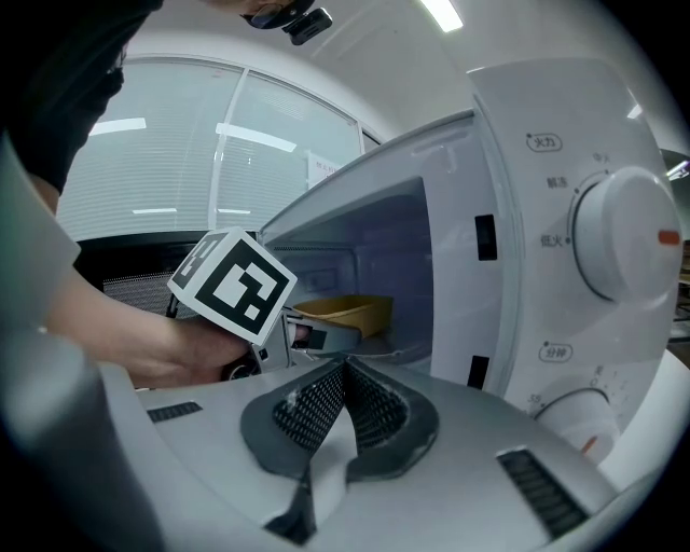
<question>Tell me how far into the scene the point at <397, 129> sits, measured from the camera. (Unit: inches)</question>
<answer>~68.2 inches.</answer>
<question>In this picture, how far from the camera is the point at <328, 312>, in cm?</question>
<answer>~29.5 centimeters.</answer>
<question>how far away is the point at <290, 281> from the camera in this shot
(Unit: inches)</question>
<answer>~5.2 inches.</answer>
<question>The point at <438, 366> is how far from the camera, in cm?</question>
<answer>~9.4 centimeters.</answer>
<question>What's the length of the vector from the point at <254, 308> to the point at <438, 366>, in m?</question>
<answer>~0.133 meters.</answer>
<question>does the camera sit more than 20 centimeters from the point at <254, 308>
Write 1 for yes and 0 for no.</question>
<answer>0</answer>
